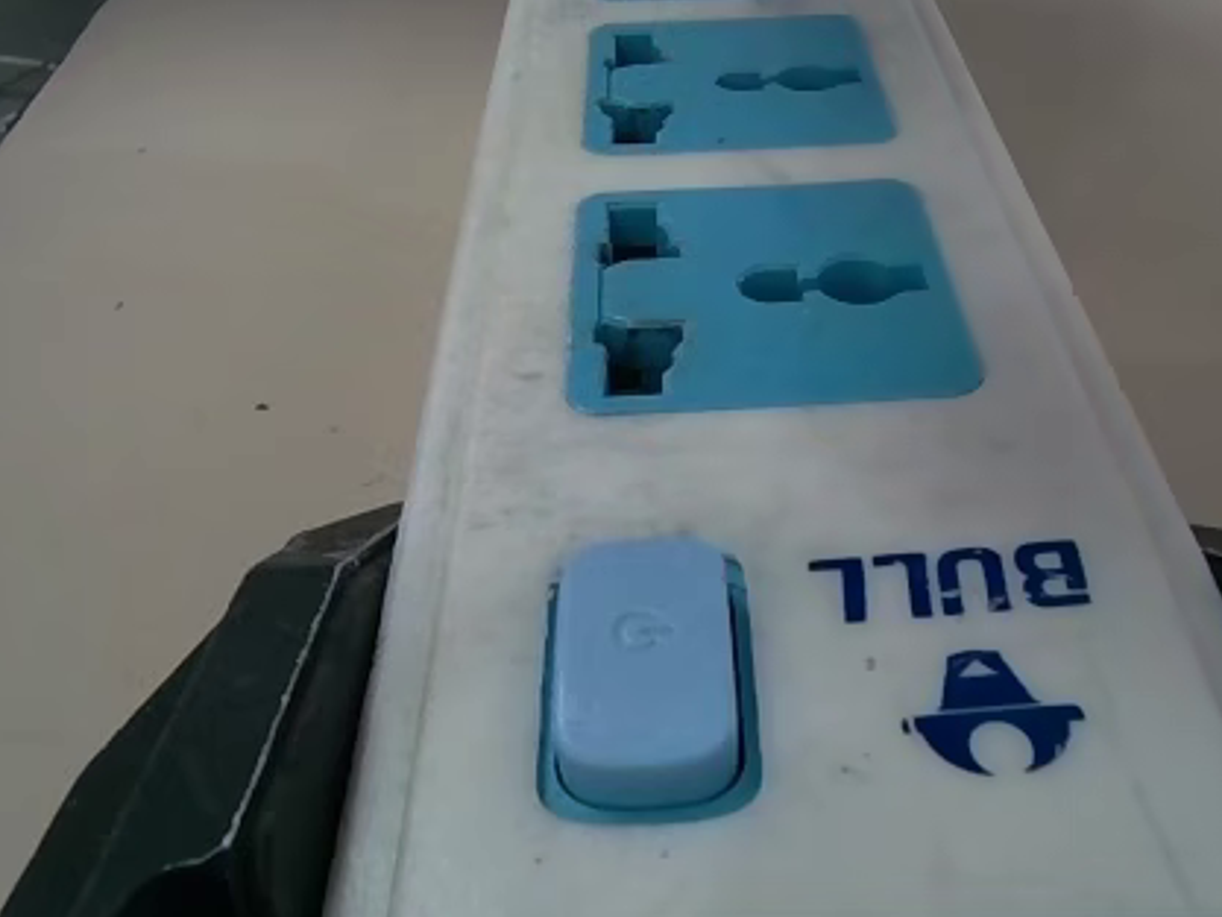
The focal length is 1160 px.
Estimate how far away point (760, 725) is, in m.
0.067
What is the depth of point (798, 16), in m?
0.137
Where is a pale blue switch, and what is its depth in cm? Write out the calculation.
Pixel: (637, 669)
Edges: (634, 539), (649, 808)
Span in the image = √((649 − 634)² + (808 − 539)²) = 269 px
Real span ≈ 1.7 cm
Distance from the camera = focal length × real span ÷ span in the image = 1160 × 1.7 ÷ 269 = 7.3 cm
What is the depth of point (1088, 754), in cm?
6.5
